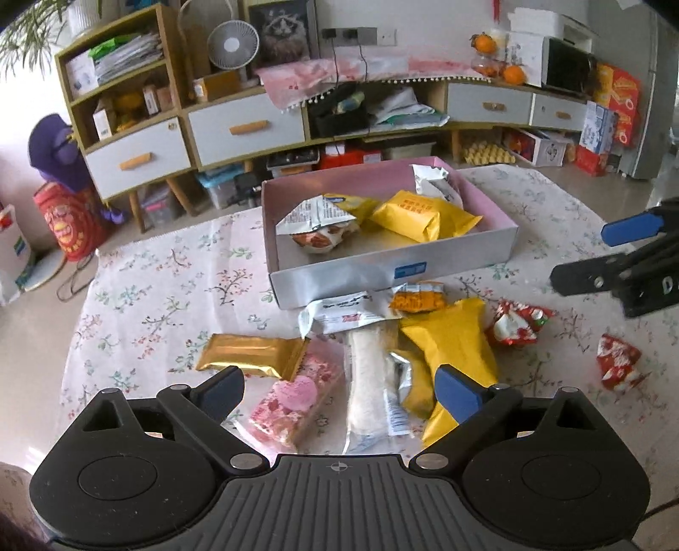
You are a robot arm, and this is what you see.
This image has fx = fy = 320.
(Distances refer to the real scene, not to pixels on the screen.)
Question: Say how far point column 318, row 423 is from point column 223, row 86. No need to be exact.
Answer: 1001 mm

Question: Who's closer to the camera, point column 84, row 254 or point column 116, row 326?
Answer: point column 116, row 326

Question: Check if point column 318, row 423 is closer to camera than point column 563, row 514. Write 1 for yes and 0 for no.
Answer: 0

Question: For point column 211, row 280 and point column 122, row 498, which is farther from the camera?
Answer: point column 211, row 280

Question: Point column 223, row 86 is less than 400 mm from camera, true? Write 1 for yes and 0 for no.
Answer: 0

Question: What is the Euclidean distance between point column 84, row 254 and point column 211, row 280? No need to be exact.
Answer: 1119 mm

